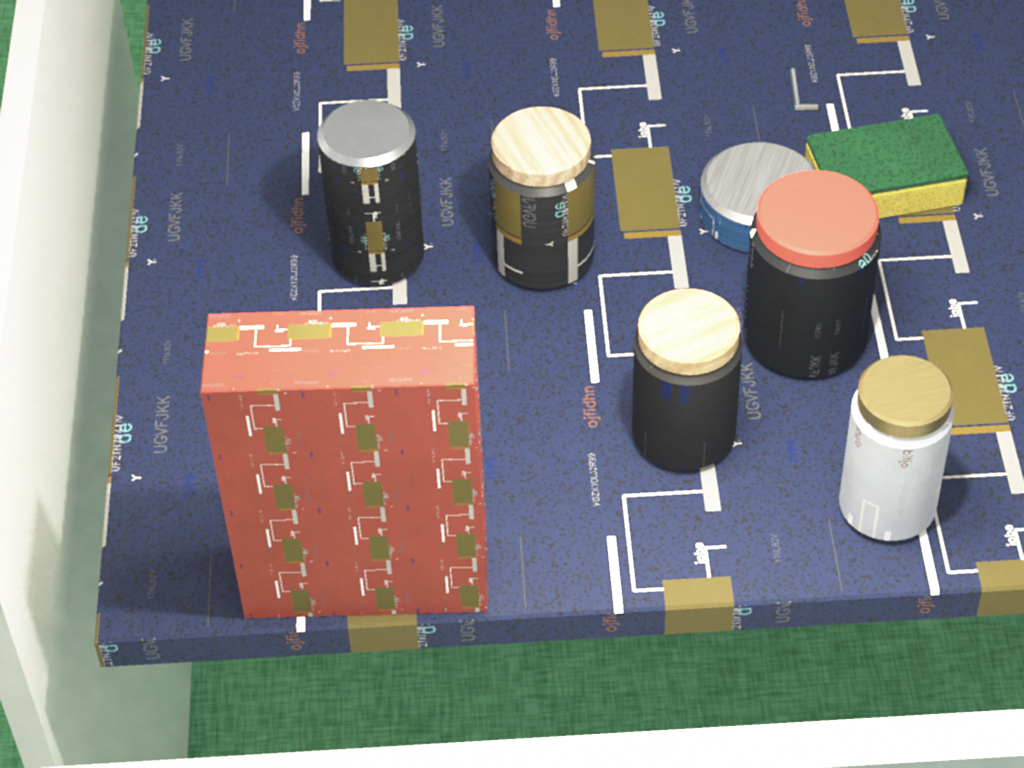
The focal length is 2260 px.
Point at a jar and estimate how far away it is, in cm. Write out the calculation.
Location: (811, 273)
Edges: (801, 376), (822, 171)
Apparent size = sqrt((822 - 801)**2 + (376 - 171)**2) = 206 px
Physical size ~ 13.8 cm
Depth = focal length * physical size / apparent size = 2260 * 13.8 / 206 = 151.4 cm
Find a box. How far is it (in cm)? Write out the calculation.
Location: (349, 459)
Edges: (215, 466), (481, 458)
Apparent size = sqrt((481 - 215)**2 + (466 - 458)**2) = 266 px
Physical size ~ 15.2 cm
Depth = focal length * physical size / apparent size = 2260 * 15.2 / 266 = 129.1 cm
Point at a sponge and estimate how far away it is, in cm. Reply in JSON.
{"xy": [896, 163], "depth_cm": 161.2}
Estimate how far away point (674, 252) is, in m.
1.604
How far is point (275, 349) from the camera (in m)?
1.261
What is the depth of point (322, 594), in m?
1.387
